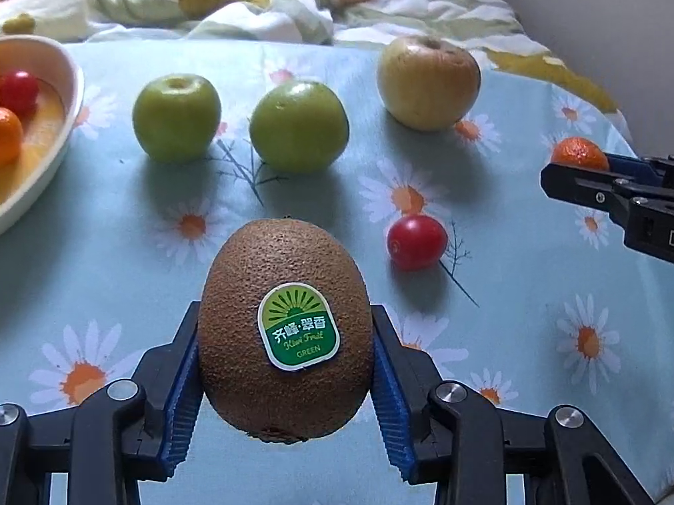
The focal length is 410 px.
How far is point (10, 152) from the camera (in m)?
0.205
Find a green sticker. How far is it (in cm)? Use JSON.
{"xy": [300, 335], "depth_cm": 9.1}
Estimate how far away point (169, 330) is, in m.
0.184
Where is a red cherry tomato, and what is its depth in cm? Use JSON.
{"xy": [415, 238], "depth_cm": 20.3}
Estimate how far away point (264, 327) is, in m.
0.092
